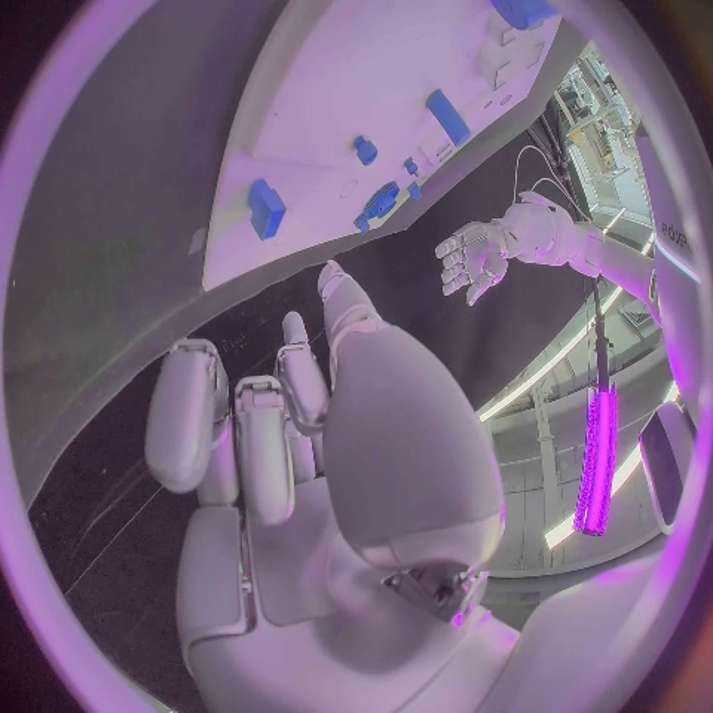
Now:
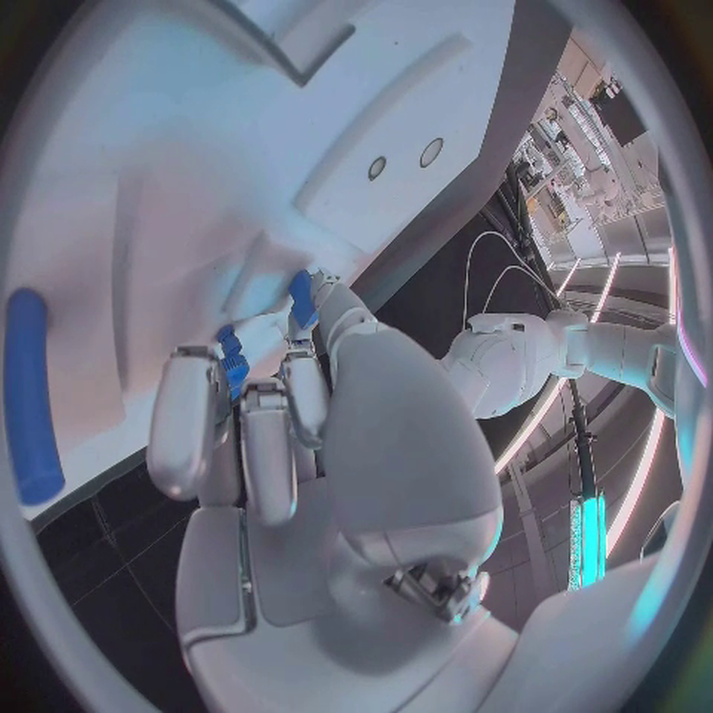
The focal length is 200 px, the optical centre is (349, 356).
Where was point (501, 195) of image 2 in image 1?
[544, 120]
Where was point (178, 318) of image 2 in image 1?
[413, 137]
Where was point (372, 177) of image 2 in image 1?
[485, 106]
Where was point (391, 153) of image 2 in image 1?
[493, 99]
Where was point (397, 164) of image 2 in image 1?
[493, 102]
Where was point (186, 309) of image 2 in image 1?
[417, 134]
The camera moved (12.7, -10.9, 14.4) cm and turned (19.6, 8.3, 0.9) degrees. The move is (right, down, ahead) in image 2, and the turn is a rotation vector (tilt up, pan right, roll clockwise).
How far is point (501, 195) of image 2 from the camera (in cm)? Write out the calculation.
In image 1: (544, 120)
Lens distortion: too large to triangulate
Estimated depth ~ 48.9 cm
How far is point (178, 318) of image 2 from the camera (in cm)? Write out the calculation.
In image 1: (413, 137)
Lens distortion: too large to triangulate
Estimated depth ~ 8.0 cm
